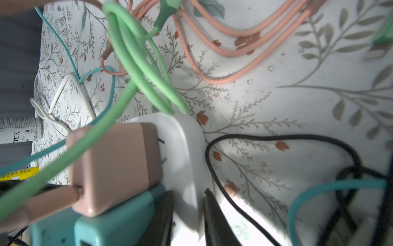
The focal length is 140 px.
### Could you work out the full three-part move from my fingertips to the pink plug at (x=114, y=168)?
Shift 0.04 m to the left, 0.03 m up and 0.01 m back.

